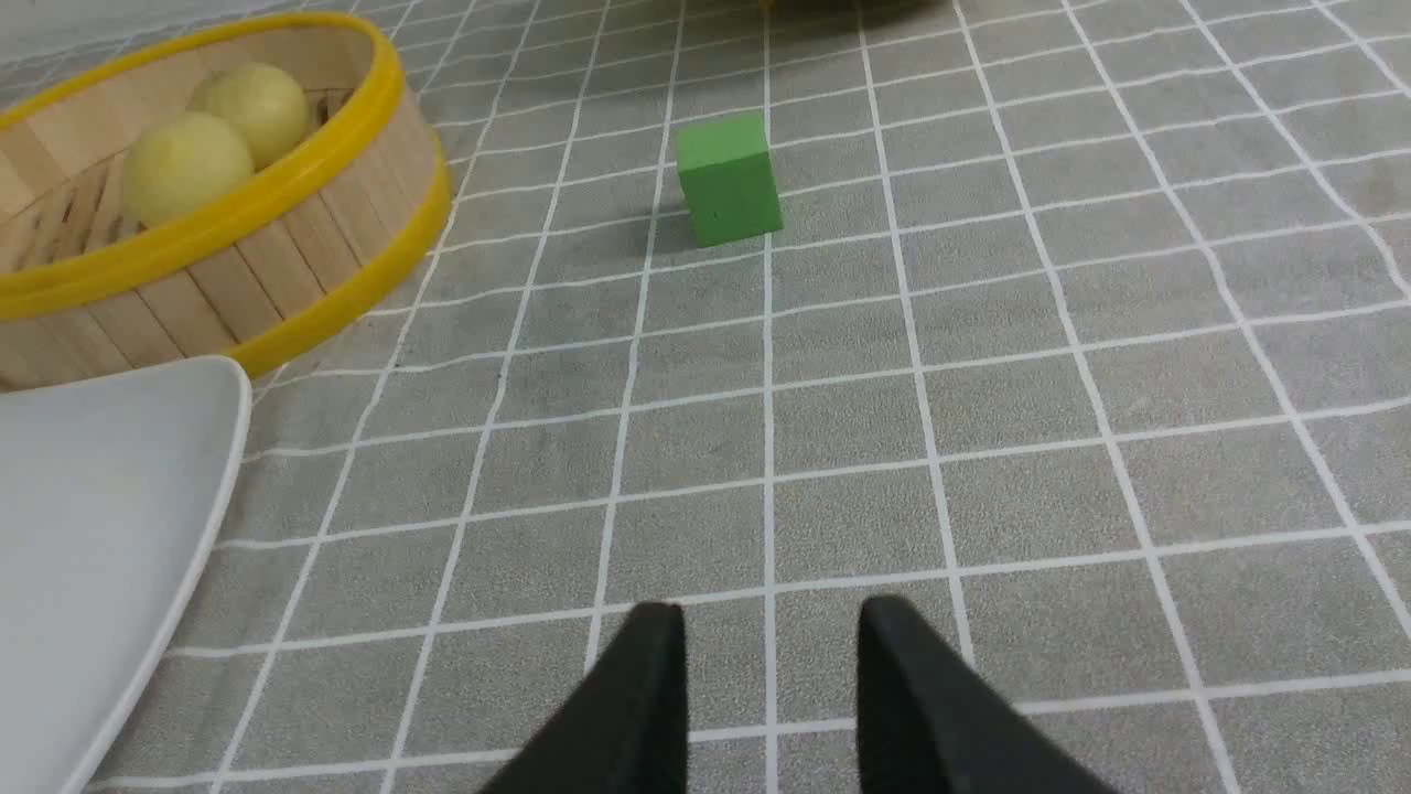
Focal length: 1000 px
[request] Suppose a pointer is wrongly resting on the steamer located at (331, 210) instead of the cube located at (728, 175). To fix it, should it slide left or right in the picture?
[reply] right
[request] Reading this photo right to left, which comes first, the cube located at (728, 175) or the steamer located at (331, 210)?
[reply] the cube
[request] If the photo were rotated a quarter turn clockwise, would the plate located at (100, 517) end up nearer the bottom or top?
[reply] top
